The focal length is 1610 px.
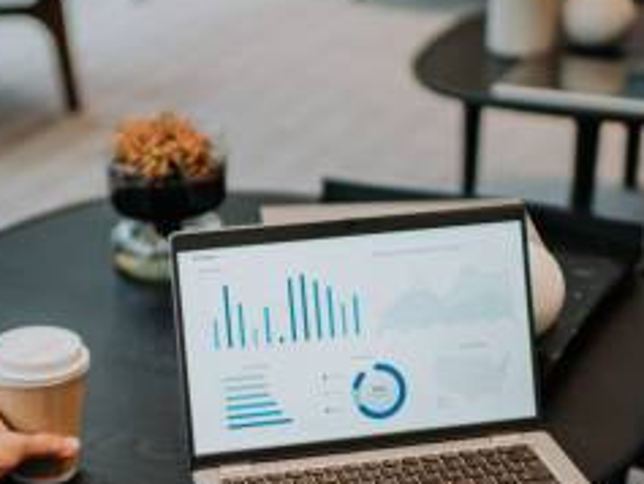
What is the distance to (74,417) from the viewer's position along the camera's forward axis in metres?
1.44

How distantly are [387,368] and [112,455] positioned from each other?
266mm

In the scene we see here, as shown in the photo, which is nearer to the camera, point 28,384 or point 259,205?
point 28,384

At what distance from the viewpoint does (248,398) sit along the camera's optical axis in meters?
1.43

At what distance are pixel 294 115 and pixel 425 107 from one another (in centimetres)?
30

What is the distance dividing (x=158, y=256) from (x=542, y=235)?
1.43 ft

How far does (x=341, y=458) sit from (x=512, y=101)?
1.34 m

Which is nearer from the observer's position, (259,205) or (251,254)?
(251,254)

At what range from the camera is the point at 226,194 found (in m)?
2.00

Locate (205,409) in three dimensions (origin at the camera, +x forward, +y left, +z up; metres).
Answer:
(1.42, 0.10, -0.15)

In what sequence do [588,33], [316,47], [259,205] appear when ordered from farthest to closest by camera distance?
1. [316,47]
2. [588,33]
3. [259,205]

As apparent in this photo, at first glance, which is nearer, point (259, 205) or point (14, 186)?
point (259, 205)

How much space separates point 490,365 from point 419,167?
6.17 feet

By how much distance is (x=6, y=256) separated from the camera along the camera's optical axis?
1.91m

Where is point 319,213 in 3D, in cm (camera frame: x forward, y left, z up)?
(171, 0, 3)

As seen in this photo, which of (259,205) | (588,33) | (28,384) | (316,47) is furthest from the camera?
(316,47)

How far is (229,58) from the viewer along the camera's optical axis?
4017 millimetres

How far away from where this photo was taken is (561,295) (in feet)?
5.34

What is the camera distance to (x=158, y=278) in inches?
72.2

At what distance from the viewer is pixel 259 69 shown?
393 centimetres

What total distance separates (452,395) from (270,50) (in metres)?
2.70

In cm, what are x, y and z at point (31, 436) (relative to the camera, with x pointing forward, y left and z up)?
(140, 26, -17)

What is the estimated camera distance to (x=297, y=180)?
3237 mm
